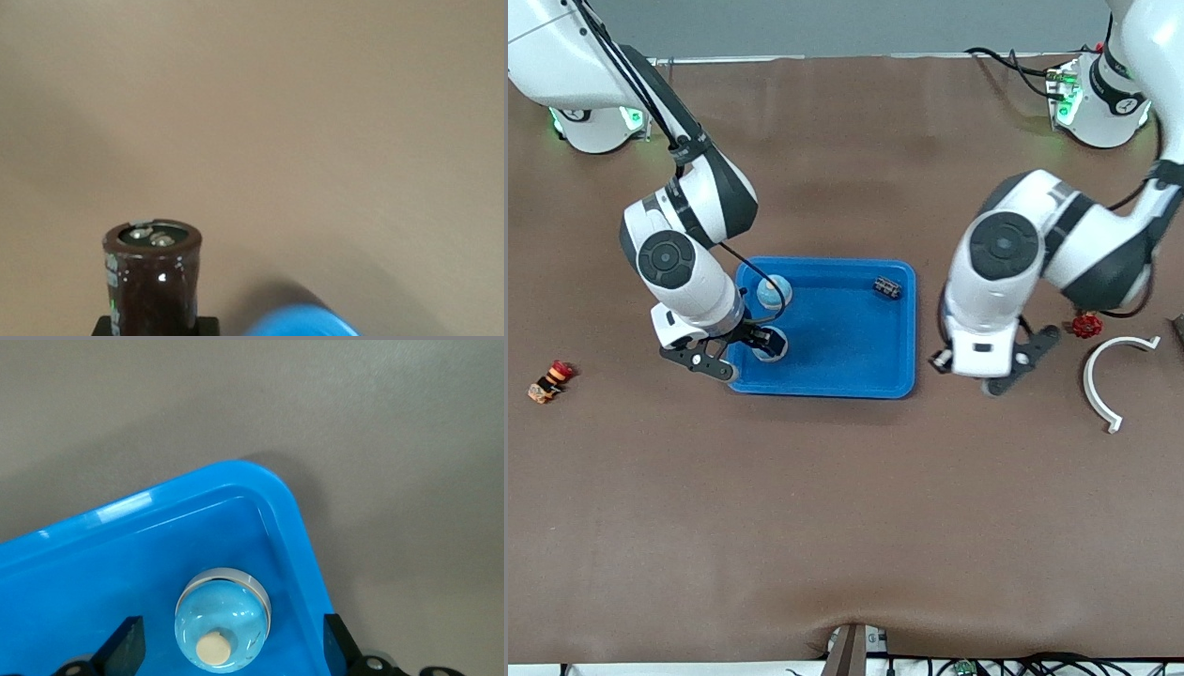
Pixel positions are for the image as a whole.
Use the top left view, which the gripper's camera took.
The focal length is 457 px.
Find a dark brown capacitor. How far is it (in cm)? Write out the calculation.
Pixel: (151, 324)
Edge pixels: (111, 326), (195, 326)
Apparent span = 195 − 111 = 84 px
Actual span ≈ 2.5 cm
Distance from the camera = focal length × actual span / apparent span = 457 × 2.5 / 84 = 13.6 cm
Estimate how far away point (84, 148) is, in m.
0.31
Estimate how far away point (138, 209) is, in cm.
31.7
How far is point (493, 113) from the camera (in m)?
0.29
